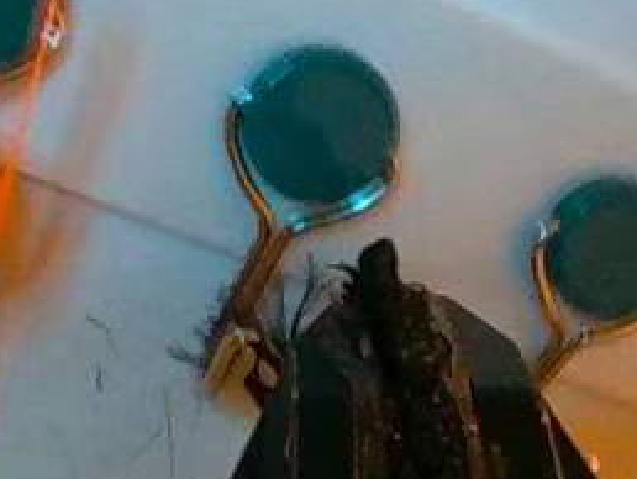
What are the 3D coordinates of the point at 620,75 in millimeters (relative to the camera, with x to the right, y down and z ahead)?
(39, -21, 130)

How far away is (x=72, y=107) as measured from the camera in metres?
0.121

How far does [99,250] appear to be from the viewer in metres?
0.126

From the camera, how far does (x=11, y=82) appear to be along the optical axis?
11.9 centimetres

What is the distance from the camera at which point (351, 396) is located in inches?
3.45

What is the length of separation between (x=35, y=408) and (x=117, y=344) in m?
0.014

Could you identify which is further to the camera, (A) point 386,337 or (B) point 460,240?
(B) point 460,240

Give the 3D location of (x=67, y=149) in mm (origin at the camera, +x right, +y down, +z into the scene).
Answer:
(-31, -11, 122)

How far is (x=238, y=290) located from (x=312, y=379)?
3.9 centimetres

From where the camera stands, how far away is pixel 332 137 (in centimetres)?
12.5

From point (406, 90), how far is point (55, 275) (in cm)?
5.0

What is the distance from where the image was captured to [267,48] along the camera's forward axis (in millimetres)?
123

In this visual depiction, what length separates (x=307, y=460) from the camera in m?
0.081

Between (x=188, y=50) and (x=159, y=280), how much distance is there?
0.097 feet

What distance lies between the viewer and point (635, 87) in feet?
0.430

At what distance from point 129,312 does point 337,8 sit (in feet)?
0.153

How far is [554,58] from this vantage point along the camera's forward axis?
12.9 centimetres

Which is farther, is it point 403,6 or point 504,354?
point 403,6

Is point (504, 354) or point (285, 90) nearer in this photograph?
point (504, 354)

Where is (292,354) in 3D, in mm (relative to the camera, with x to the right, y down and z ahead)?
(-3, 11, 97)
